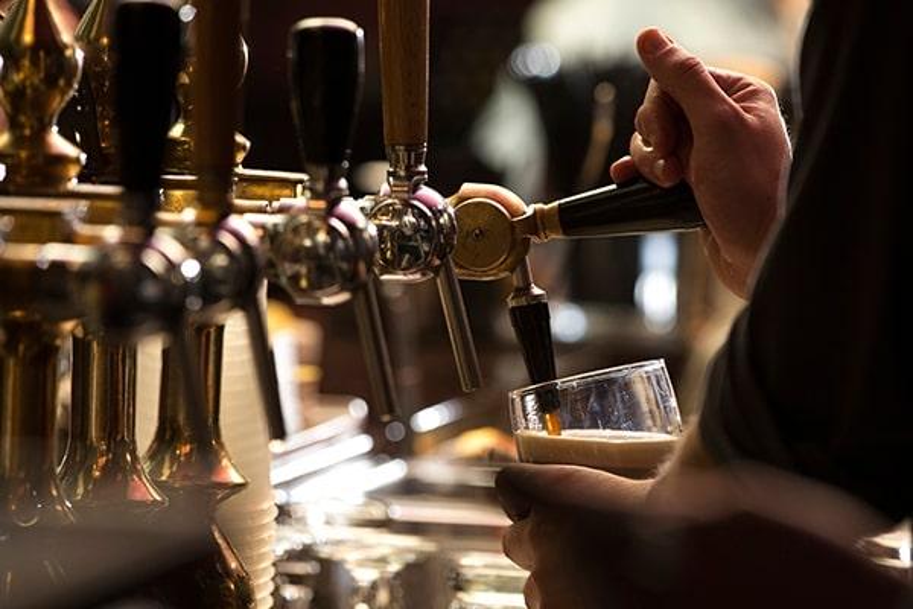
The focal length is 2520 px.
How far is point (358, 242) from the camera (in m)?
1.07
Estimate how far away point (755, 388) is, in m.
1.09
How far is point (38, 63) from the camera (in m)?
1.06
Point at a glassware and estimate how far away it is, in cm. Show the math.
Location: (600, 419)
Edges: (512, 425), (679, 414)
Size in the image = sqrt((679 - 512)**2 + (425 - 414)**2) = 167 px
Physical size ~ 8.5 cm
Depth = focal length * physical size / size in the image = 2520 * 8.5 / 167 = 128.3 cm
